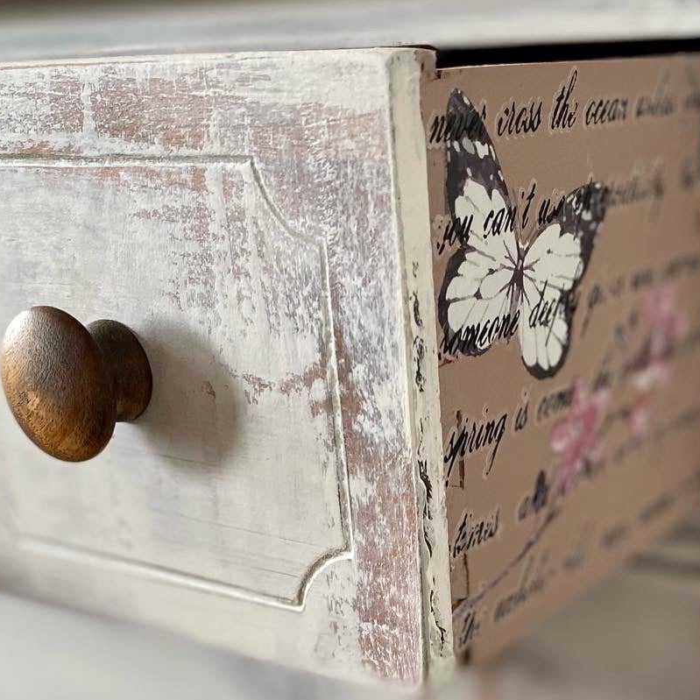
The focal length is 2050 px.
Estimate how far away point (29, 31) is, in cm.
75.2
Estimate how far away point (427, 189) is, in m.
0.48
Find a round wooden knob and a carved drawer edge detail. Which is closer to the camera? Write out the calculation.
Round wooden knob: at (72, 381), depth: about 50.7 cm
Carved drawer edge detail: at (107, 556), depth: about 57.1 cm
Comparison: 50.7 < 57.1
Answer: round wooden knob
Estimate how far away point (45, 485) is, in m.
0.58
